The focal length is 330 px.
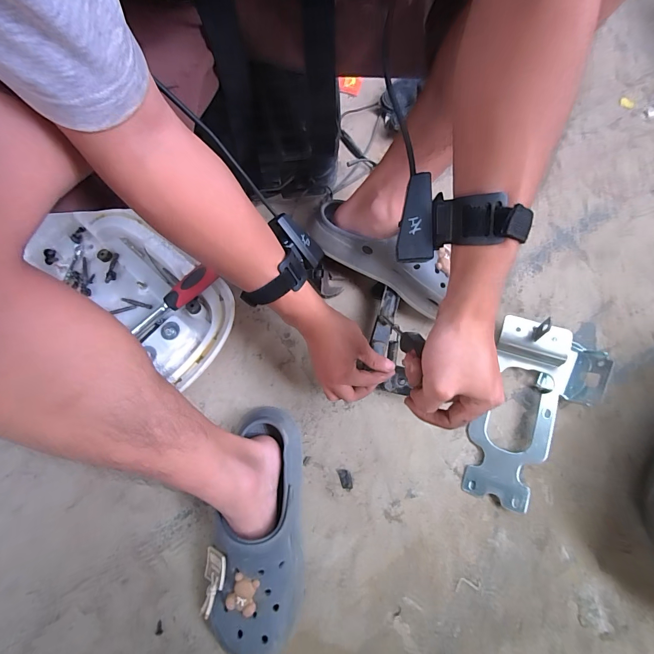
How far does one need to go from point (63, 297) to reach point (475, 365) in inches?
12.13

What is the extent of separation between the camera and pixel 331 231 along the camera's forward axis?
1.600ft

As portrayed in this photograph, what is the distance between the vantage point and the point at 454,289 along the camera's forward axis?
269mm

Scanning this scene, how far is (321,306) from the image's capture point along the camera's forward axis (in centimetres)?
37.7

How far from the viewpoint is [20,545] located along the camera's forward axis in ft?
1.443

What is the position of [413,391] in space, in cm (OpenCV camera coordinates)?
(7.9, 5.9, 30.5)

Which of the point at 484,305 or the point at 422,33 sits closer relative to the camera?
the point at 484,305

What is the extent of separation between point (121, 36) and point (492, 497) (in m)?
0.588

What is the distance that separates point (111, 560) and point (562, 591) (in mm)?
581

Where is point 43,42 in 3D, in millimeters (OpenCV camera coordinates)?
(-141, -142, 167)

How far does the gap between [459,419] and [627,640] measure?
16.23 inches

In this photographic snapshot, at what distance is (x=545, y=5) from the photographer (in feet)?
0.651

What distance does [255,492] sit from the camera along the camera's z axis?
0.375m

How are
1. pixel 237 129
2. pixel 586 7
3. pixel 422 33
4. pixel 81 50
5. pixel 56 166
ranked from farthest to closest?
pixel 237 129 → pixel 422 33 → pixel 56 166 → pixel 586 7 → pixel 81 50

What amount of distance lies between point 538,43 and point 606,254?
0.497 meters

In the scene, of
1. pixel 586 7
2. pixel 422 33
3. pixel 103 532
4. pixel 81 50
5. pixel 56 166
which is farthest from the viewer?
pixel 103 532

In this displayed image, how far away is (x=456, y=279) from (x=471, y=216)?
49 mm

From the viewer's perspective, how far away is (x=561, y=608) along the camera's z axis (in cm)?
42.3

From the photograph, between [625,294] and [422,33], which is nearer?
[422,33]

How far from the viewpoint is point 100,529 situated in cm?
44.1

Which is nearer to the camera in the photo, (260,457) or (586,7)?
(586,7)

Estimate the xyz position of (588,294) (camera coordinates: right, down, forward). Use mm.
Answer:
(423, -53, 541)

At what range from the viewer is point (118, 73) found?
0.194 metres
